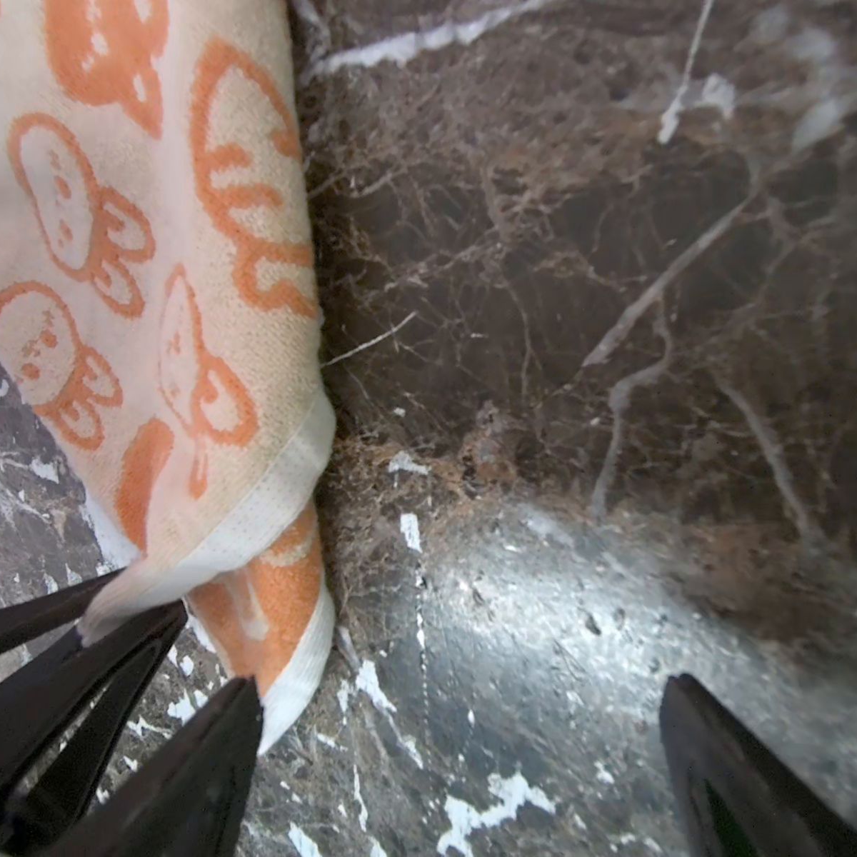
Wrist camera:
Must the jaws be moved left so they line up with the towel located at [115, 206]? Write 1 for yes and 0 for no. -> 1
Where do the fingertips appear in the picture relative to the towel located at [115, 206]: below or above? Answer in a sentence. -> The fingertips appear below the towel located at [115, 206] in the picture.
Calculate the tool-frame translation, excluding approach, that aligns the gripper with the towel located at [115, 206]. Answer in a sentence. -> To line the gripper up with the towel located at [115, 206] in its own frame, it should move 0.109 meters left and 0.078 meters up.
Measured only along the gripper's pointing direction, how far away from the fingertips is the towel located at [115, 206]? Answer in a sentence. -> The along-axis distance from the fingertips to the towel located at [115, 206] works out to 0.109 meters.
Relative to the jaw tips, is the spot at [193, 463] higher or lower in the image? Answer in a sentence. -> In the image, the spot at [193, 463] appears higher than the jaw tips.
